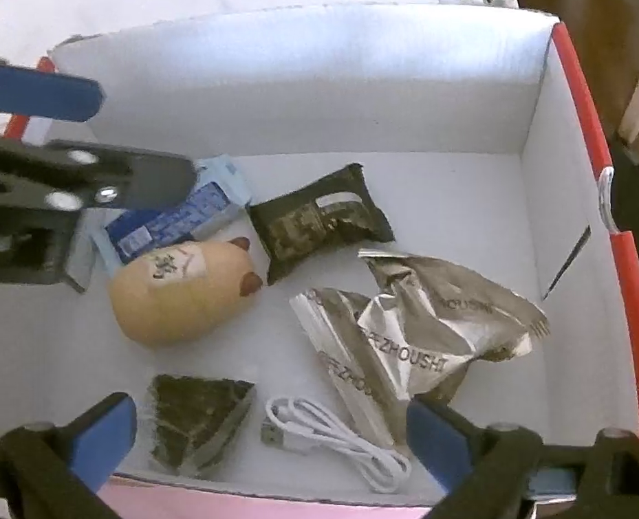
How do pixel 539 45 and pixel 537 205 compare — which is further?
pixel 537 205

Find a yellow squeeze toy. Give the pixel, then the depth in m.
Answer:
(176, 296), 0.235 m

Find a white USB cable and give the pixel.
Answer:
(331, 432)

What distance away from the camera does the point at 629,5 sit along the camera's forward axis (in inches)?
60.42

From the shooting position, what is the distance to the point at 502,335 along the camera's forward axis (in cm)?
21.5

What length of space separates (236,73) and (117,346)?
0.545 feet

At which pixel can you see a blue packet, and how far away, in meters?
(176, 222), 0.289 meters

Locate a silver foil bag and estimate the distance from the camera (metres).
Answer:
(422, 335), 0.219 metres

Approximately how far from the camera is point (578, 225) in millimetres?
202

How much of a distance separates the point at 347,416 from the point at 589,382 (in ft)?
0.385

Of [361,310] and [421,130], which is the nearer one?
[361,310]

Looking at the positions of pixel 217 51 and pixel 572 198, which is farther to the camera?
pixel 217 51

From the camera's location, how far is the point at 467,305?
21.9 centimetres

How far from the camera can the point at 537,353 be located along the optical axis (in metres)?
0.247

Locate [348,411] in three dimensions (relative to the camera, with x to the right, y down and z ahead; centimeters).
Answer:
(1.5, 7.4, 24.4)

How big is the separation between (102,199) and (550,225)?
21.4 centimetres

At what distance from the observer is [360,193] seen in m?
0.281

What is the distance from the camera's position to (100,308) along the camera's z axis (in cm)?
28.3

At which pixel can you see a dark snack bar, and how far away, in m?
(318, 225), 0.263 m

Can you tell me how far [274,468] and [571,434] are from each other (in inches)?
5.53

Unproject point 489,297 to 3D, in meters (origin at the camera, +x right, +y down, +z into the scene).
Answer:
(0.076, 0.017, 0.221)

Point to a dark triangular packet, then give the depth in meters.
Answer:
(199, 416), 0.223 meters

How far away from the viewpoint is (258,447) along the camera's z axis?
239 millimetres
